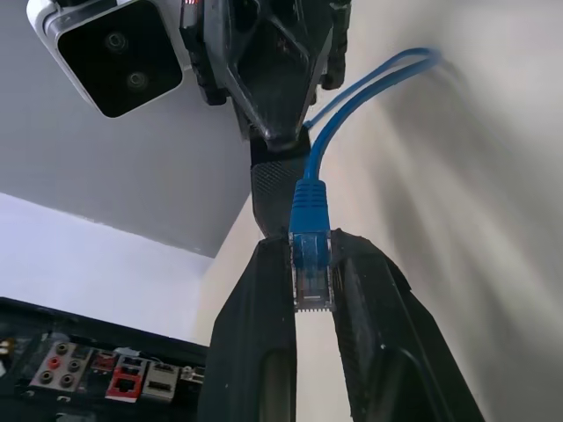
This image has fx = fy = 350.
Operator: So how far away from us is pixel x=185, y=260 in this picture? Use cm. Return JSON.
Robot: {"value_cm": 88.6}
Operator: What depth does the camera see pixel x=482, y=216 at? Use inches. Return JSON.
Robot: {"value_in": 6.0}
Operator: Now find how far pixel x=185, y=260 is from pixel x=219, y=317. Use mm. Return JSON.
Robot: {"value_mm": 857}
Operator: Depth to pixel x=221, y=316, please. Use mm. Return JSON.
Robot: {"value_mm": 68}
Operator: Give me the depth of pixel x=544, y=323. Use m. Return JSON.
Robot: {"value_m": 0.116}
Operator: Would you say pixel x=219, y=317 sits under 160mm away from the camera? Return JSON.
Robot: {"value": true}
